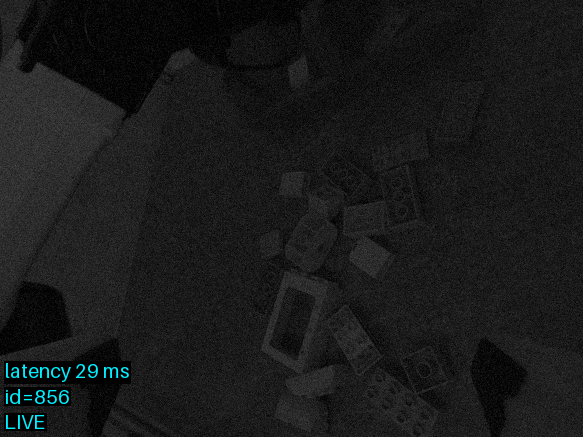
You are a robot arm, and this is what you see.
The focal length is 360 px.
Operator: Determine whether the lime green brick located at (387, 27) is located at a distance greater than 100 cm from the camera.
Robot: No.
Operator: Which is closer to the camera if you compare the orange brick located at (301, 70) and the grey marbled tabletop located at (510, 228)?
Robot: The grey marbled tabletop.
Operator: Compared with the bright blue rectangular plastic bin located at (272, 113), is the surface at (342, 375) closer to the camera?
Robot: Yes.
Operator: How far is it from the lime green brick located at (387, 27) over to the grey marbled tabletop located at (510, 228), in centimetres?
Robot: 29.3 cm.
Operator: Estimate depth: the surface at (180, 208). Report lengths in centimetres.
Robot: 66.1 cm.
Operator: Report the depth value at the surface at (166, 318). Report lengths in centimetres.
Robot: 59.6 cm.
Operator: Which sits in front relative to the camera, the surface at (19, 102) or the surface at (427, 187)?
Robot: The surface at (19, 102).
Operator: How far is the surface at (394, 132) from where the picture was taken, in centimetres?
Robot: 41.7 cm.
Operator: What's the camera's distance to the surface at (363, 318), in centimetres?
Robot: 37.8 cm.
